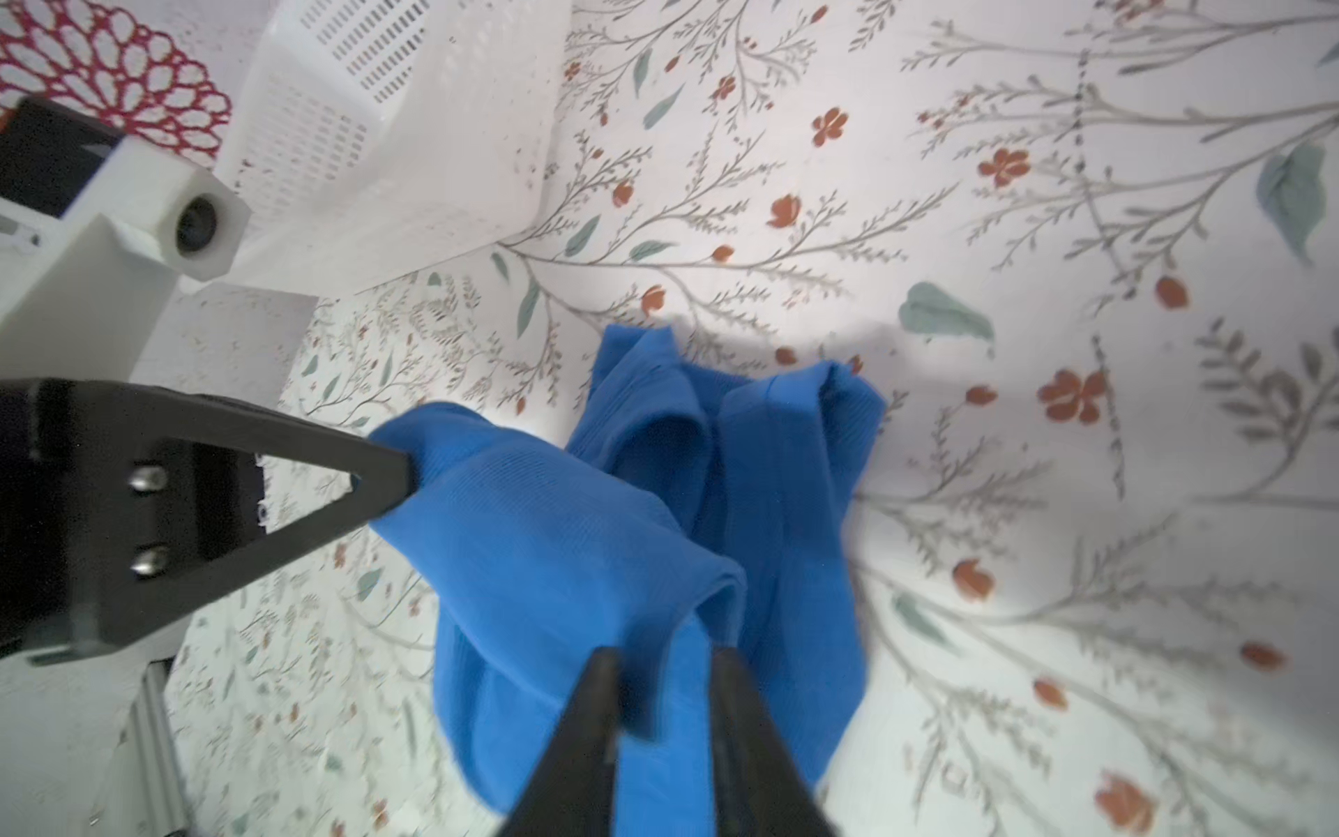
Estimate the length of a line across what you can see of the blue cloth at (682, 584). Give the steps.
Physical size: about 13.6 cm
Endpoints: (416, 567), (852, 596)
Apparent size = sqrt((852 - 416)^2 + (596 - 567)^2) = 437 px
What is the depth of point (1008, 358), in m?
0.155
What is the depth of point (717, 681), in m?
0.081
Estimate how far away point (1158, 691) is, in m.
0.121
